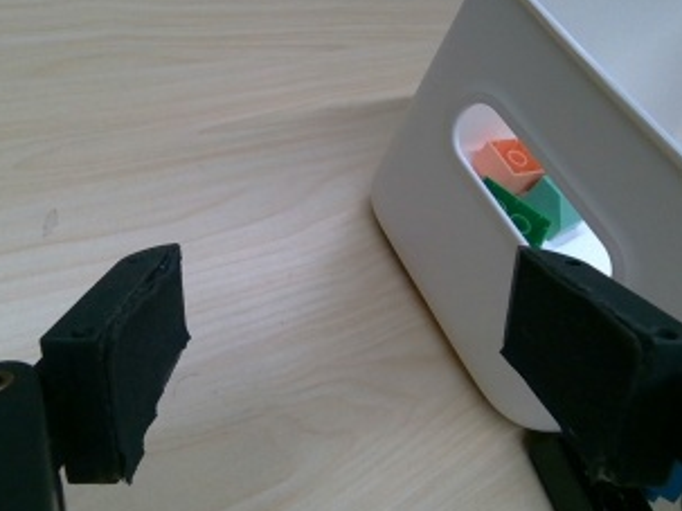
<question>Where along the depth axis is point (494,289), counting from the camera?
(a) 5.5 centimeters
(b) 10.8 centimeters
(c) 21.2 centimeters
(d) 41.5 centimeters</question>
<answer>(c)</answer>
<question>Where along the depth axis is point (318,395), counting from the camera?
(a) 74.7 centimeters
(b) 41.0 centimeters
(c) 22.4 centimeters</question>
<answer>(c)</answer>
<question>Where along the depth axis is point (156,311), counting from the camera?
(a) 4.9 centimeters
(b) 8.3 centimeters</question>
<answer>(b)</answer>
